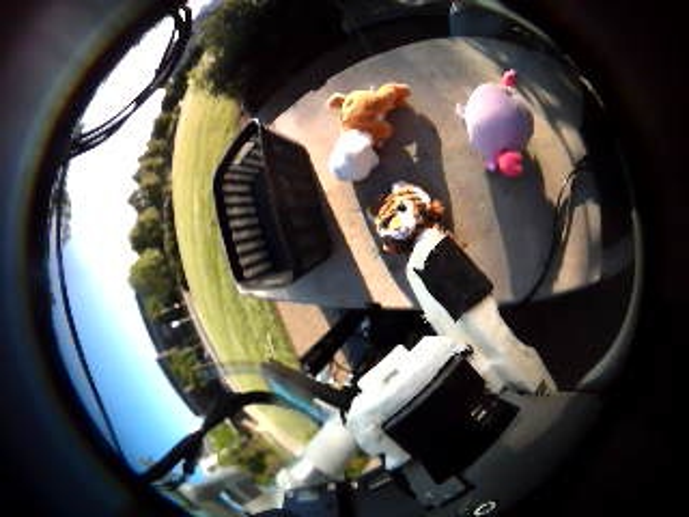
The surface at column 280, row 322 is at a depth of 168 cm.
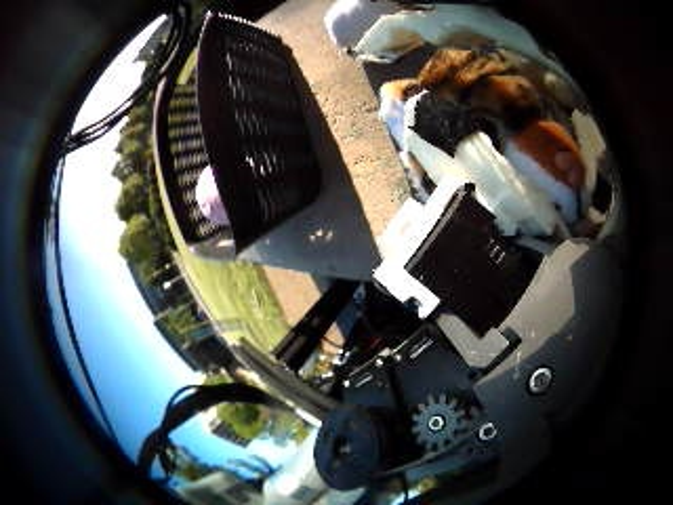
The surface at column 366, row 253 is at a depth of 23 cm.
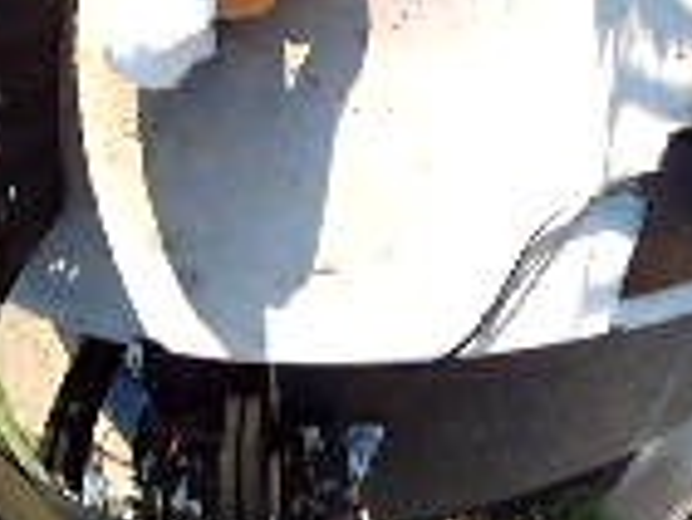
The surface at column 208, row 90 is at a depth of 29 cm.
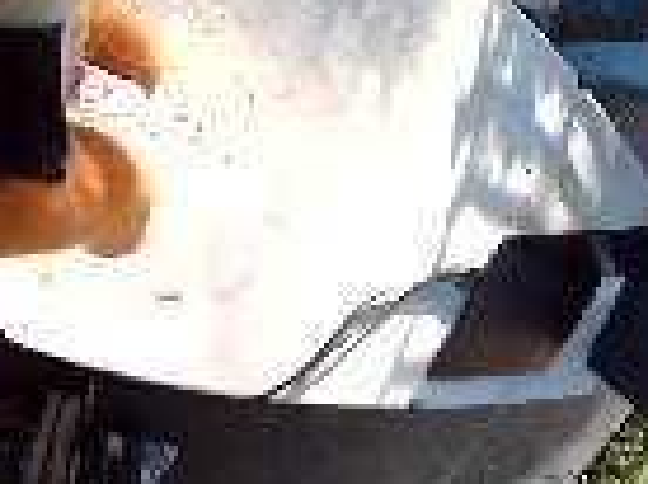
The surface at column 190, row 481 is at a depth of 119 cm.
